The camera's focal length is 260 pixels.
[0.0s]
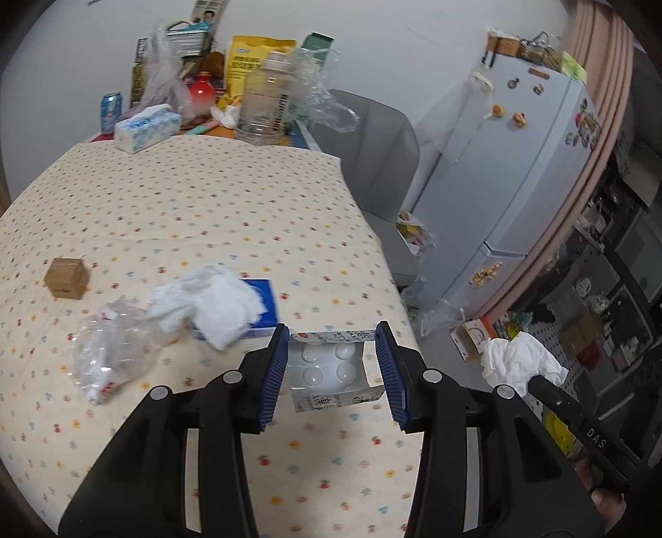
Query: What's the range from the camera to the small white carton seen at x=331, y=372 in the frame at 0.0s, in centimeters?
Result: The small white carton seen at x=331, y=372 in the frame at 0.0s appears at a camera distance of 11.6 centimeters.
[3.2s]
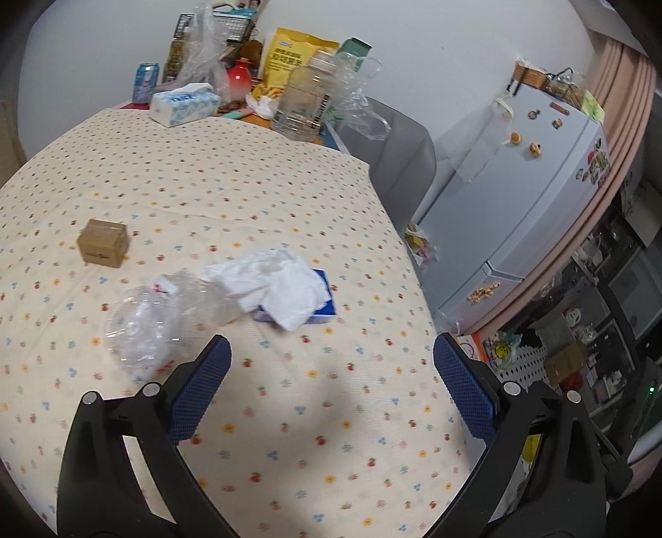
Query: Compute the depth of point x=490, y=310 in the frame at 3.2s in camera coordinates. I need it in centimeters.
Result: Along the camera's viewing axis, point x=490, y=310 in the frame at 3.2s is 127.9 centimeters out.
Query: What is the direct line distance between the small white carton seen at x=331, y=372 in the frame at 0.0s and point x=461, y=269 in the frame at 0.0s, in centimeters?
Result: The direct distance between the small white carton seen at x=331, y=372 in the frame at 0.0s and point x=461, y=269 in the frame at 0.0s works out to 112.5 centimeters.
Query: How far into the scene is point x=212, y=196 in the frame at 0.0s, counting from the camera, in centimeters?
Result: The distance between the camera and point x=212, y=196 in the frame at 0.0s comes out to 33.1 centimeters.
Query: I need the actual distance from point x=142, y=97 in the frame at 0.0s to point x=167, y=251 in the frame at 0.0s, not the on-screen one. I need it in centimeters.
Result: The real-world distance between point x=142, y=97 in the frame at 0.0s and point x=167, y=251 in the frame at 0.0s is approximately 55.6 centimeters.
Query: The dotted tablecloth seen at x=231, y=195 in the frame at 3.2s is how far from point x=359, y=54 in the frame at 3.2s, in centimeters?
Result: The dotted tablecloth seen at x=231, y=195 in the frame at 3.2s lies at a distance from point x=359, y=54 in the frame at 3.2s of about 81.7 centimeters.
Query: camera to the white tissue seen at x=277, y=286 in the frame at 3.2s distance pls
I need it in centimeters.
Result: The distance between the camera and the white tissue seen at x=277, y=286 in the frame at 3.2s comes out to 19.7 centimeters.
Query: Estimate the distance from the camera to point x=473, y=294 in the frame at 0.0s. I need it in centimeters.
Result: Relative to the camera, point x=473, y=294 in the frame at 0.0s sits at a depth of 113.9 centimeters.
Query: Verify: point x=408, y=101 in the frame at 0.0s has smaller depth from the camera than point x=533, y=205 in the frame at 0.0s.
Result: No.
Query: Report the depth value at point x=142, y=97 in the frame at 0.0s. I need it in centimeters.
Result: The depth of point x=142, y=97 in the frame at 0.0s is 41.3 centimeters.
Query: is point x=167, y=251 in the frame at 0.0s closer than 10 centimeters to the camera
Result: No.
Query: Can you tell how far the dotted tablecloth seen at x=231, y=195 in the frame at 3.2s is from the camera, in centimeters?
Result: The distance between the lens and the dotted tablecloth seen at x=231, y=195 in the frame at 3.2s is 30.6 centimeters.
